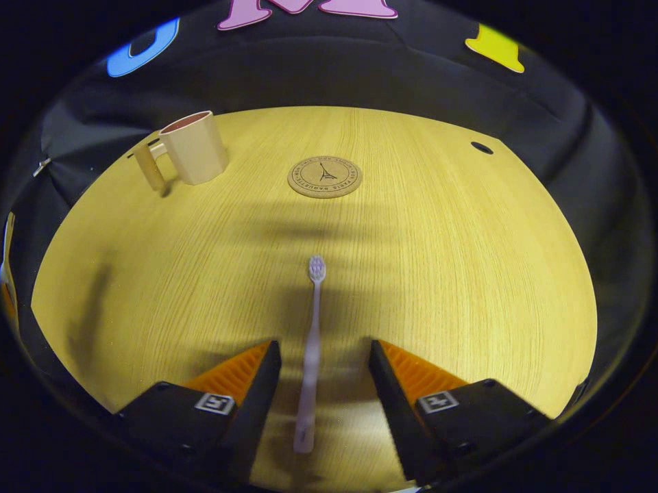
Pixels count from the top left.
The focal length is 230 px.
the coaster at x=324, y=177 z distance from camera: 25.5 cm
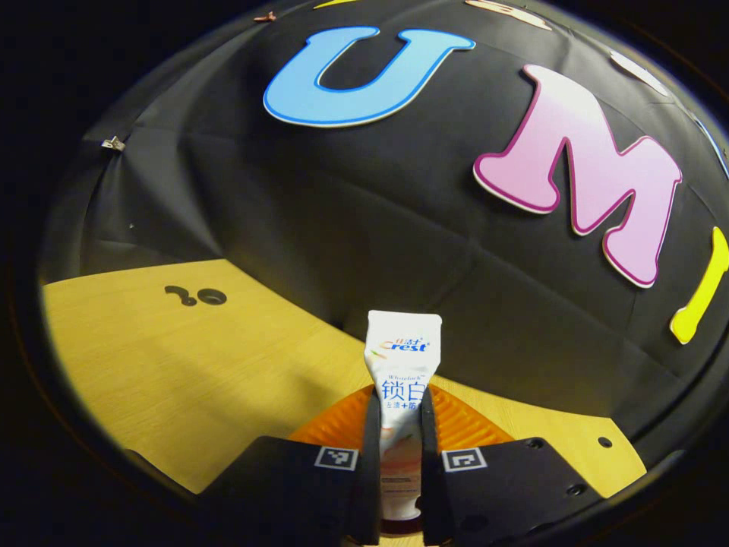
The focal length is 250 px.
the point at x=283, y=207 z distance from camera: 36.6 cm
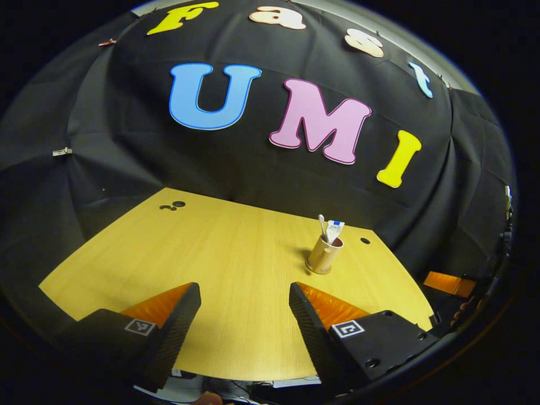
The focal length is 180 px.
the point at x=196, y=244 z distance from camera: 46.8 cm
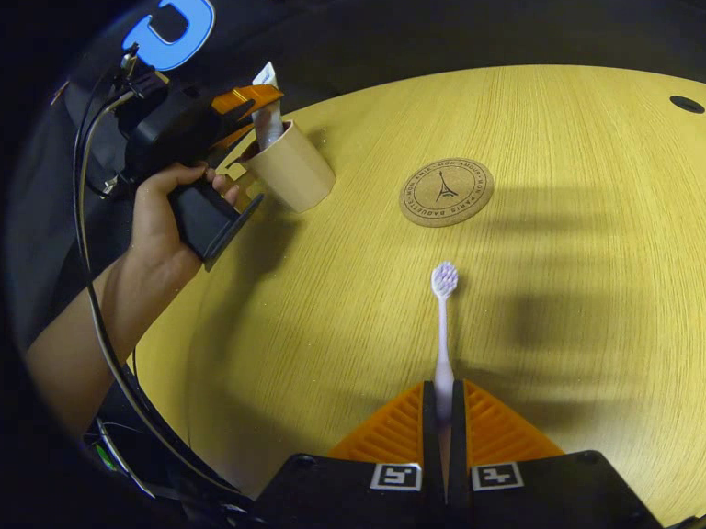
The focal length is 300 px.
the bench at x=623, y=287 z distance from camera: 13.2 cm
